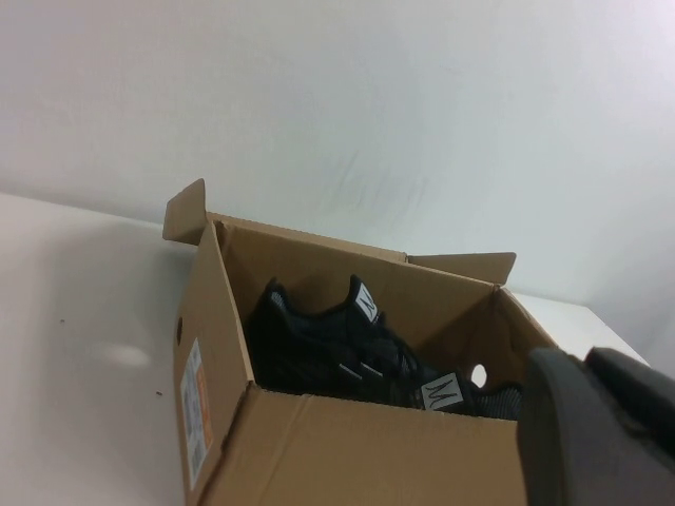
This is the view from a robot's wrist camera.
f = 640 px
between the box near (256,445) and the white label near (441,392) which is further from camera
The white label
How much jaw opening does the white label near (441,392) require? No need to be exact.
3 centimeters
